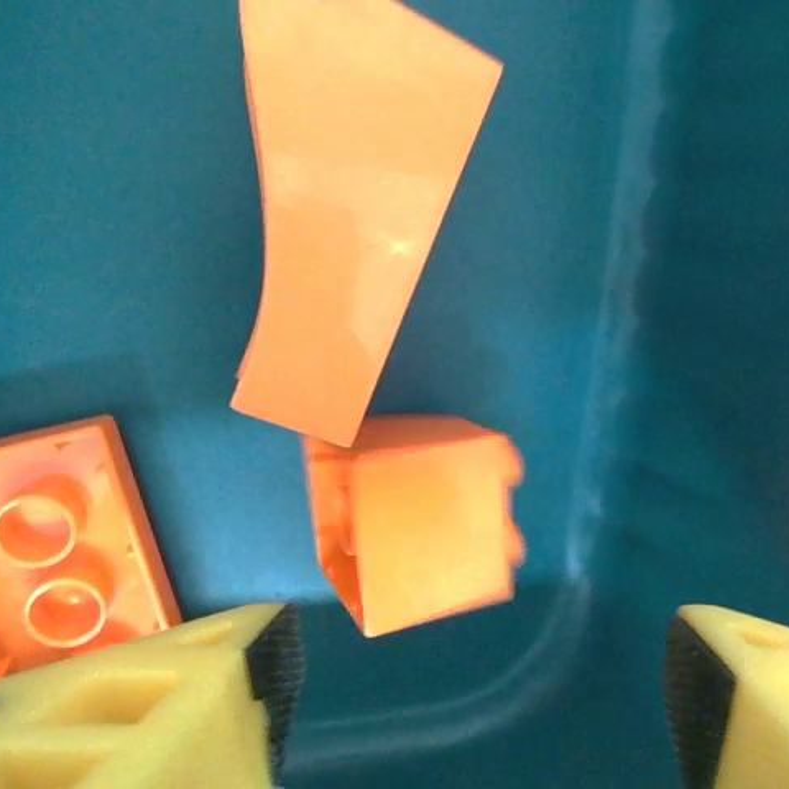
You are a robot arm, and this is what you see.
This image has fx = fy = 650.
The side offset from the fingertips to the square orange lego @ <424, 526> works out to 1.0 cm left.
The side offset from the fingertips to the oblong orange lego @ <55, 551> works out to 7.4 cm left.
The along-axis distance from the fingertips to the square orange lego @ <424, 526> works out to 2.2 cm.
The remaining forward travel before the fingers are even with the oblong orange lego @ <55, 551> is 1.8 cm.
